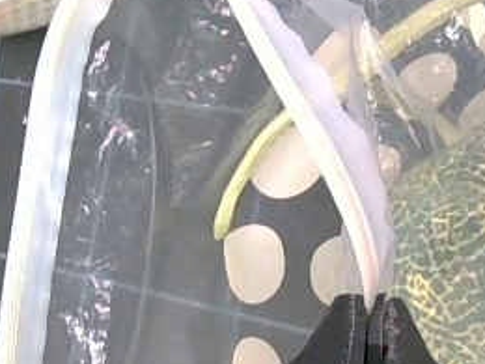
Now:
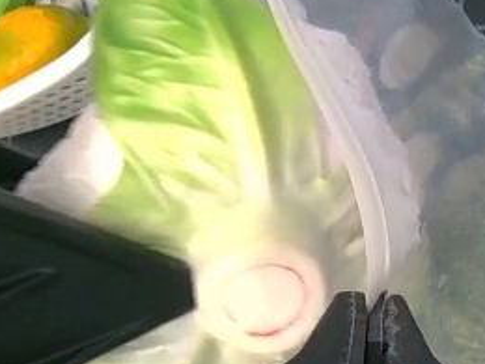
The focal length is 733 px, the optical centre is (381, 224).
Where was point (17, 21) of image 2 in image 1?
out of view
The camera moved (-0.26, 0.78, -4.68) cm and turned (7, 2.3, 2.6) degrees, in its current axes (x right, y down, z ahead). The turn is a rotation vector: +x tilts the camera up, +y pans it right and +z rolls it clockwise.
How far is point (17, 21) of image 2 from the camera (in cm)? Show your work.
In image 1: out of view, so can't triangulate
Estimated depth: about 44.1 cm
